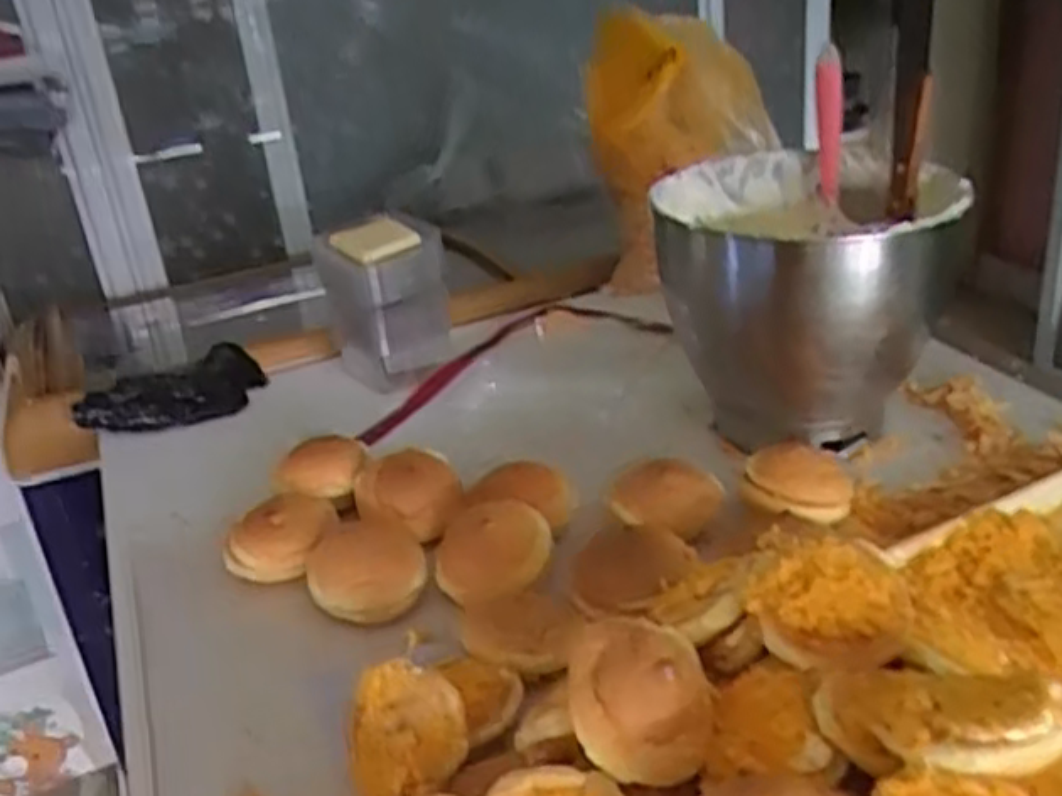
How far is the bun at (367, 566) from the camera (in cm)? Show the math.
Endpoints: (305, 572), (428, 572)
Actual span ≈ 9.0 cm
Apparent span = 428 − 305 = 123 px
Focal length ≈ 1040 px
Depth = focal length × actual span ÷ apparent span = 1040 × 9.0 ÷ 123 = 76.1 cm
